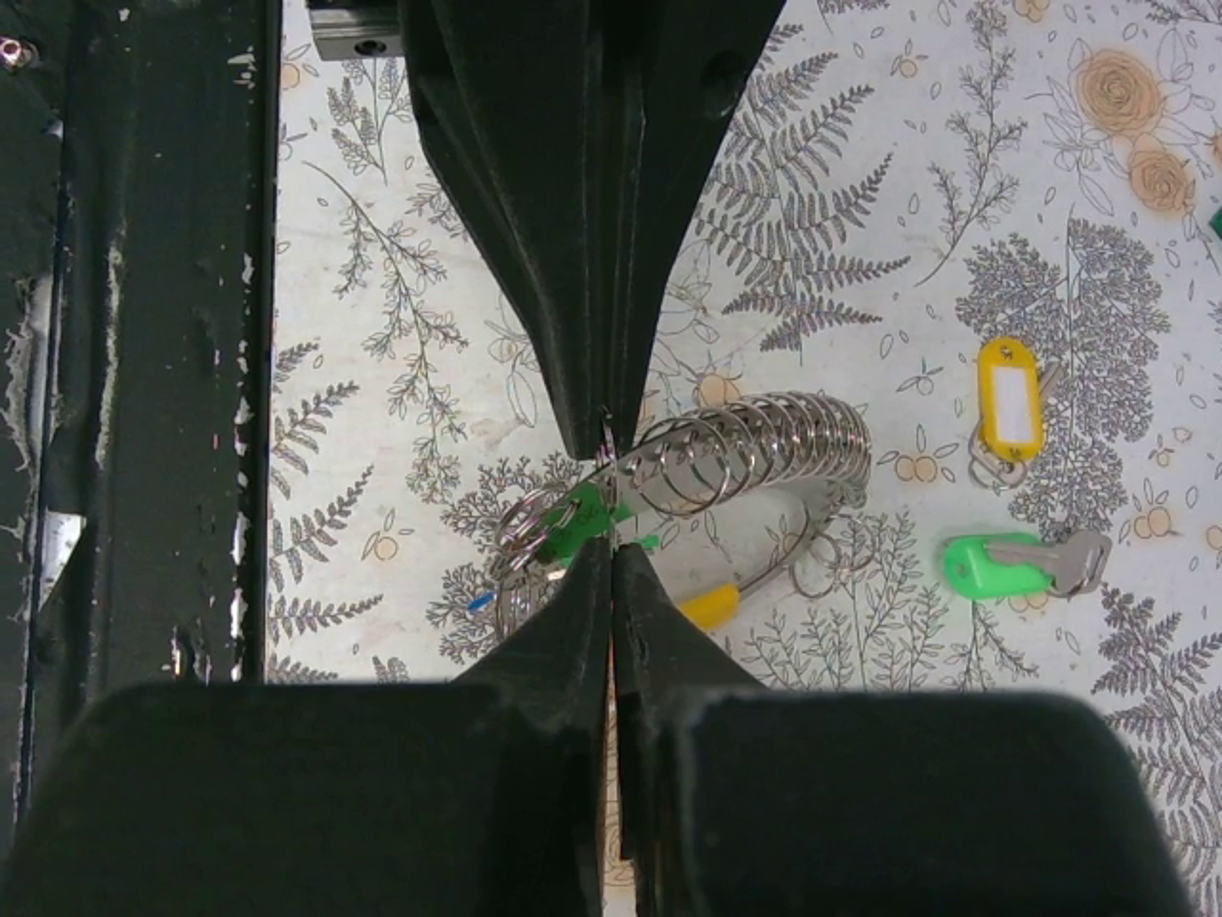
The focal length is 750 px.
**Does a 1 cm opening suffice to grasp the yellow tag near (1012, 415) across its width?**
No.

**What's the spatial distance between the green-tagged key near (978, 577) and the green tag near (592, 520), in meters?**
Just about 0.163 m.

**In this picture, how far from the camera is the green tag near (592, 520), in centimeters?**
Estimated at 15.8 cm.

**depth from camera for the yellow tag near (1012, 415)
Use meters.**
It's 0.273 m away.

